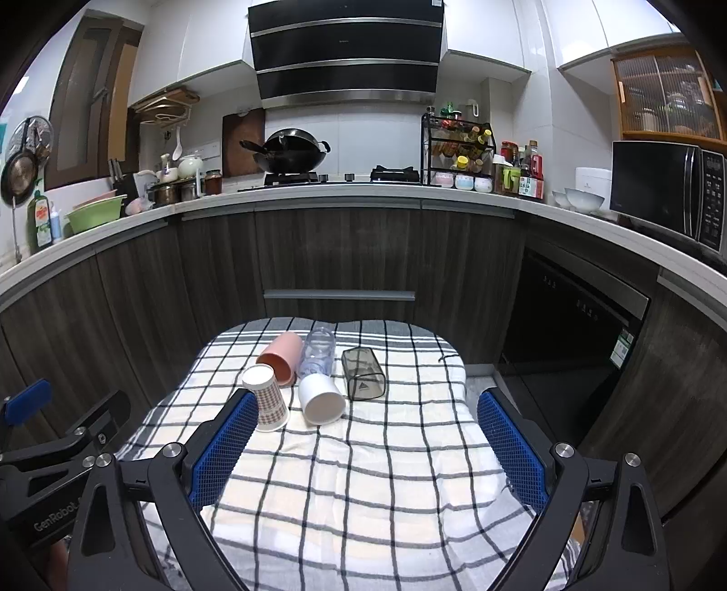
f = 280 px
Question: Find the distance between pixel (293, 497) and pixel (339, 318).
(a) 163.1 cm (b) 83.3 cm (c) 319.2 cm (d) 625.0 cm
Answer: (b)

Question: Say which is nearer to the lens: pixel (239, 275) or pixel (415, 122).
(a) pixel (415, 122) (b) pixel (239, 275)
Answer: (b)

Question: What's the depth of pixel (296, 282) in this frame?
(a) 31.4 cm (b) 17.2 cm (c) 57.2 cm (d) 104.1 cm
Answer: (d)

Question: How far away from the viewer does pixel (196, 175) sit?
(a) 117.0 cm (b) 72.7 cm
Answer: (a)

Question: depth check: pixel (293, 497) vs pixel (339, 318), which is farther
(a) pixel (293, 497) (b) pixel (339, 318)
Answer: (b)

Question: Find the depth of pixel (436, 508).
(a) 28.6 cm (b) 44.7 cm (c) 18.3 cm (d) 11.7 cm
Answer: (a)

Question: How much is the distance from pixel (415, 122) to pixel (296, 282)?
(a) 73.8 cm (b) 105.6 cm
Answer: (b)

